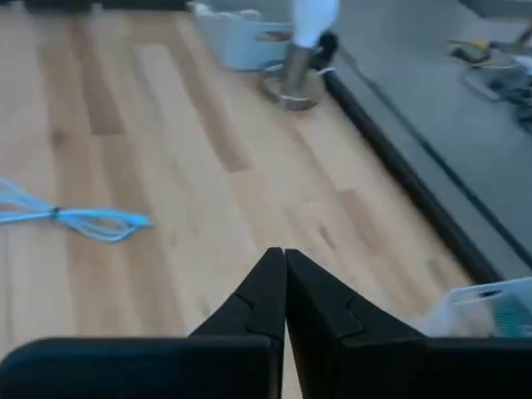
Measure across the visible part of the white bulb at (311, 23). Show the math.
Physical size ≈ 4.5 cm
Edge pixels: (295, 23), (330, 23)
Size in pixels = 330 - 295 = 35 px
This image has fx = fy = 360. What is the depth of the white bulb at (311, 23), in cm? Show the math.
Depth = focal length · physical size / size in pixels = 360 · 4.5 / 35 = 46.3 cm
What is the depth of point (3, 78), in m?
0.436
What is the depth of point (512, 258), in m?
1.703
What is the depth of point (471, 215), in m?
1.828
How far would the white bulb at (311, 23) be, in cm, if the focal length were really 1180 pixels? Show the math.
Depth = focal length · physical size / size in pixels = 1180 · 4.5 / 35 = 151.7 cm
